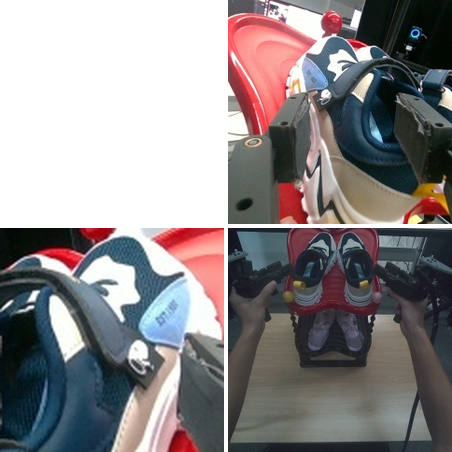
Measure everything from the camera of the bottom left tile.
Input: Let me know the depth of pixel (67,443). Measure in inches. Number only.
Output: 4.9
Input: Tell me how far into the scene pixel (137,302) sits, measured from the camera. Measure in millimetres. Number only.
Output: 191
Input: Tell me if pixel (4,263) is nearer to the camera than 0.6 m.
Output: no
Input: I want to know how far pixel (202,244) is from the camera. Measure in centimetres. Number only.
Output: 29.0
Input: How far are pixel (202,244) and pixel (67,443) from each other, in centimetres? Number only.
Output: 20.5
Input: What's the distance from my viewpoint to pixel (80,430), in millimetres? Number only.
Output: 129
